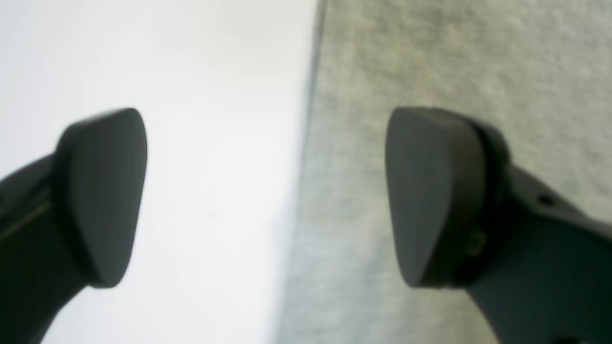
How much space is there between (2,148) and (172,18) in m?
0.117

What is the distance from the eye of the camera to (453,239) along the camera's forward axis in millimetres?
79

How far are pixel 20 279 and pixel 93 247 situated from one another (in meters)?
0.015

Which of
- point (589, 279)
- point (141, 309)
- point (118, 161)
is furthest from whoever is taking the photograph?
point (141, 309)

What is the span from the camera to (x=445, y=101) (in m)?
0.241

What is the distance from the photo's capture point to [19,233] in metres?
0.064

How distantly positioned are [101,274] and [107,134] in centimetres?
2.8

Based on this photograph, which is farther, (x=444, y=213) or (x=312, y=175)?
(x=312, y=175)

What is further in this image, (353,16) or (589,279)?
(353,16)

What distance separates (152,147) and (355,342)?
14.2 centimetres

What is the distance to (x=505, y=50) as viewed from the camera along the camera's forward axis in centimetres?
25.3

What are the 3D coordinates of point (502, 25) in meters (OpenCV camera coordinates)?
(0.117, -0.088, 0.258)

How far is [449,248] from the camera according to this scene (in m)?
0.081

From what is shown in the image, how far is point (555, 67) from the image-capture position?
25.3 cm

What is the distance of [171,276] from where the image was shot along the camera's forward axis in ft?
0.672

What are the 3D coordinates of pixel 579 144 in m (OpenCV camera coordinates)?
(0.150, -0.016, 0.241)

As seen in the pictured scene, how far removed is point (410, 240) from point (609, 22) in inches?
10.25

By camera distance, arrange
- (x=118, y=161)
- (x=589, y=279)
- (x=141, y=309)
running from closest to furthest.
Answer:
1. (x=589, y=279)
2. (x=118, y=161)
3. (x=141, y=309)

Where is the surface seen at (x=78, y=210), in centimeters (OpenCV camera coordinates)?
(-4.2, 0.7, 7.4)

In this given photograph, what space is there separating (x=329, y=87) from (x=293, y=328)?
128mm

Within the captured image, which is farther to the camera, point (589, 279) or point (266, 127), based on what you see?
point (266, 127)

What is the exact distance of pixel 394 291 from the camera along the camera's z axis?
21.3cm

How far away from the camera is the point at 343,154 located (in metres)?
0.226
